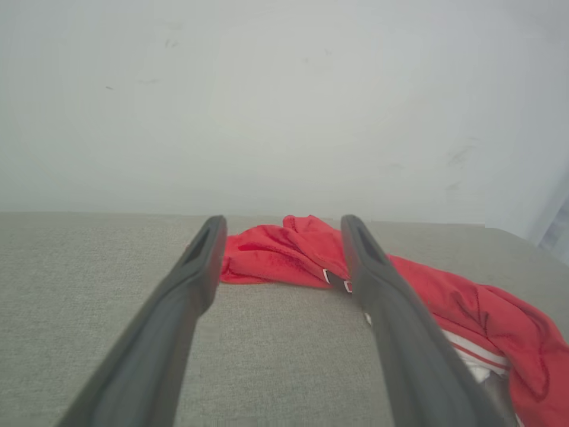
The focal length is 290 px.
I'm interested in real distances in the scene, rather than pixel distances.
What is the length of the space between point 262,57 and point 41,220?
462 mm

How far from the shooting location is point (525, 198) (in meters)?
0.89

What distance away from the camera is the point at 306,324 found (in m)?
0.29

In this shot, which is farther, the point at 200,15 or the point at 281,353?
the point at 200,15

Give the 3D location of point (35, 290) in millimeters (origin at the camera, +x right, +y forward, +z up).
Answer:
(-244, 281, -76)

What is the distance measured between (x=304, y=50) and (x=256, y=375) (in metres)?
0.57

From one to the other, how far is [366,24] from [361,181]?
351mm

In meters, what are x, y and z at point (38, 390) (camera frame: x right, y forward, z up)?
(-0.178, 0.204, -0.128)

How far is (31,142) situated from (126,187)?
18.4 centimetres

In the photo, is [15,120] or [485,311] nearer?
[485,311]

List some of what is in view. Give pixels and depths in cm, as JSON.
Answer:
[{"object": "garment", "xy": [283, 252], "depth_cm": 34.5}]

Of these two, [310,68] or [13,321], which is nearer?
[13,321]

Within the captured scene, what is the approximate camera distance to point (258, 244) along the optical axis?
0.36m

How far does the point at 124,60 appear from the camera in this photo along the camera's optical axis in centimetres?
51.1

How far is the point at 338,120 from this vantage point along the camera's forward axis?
0.65 m

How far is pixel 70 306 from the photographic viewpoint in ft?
0.89

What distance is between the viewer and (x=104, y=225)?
41.6 cm

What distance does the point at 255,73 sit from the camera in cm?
56.6
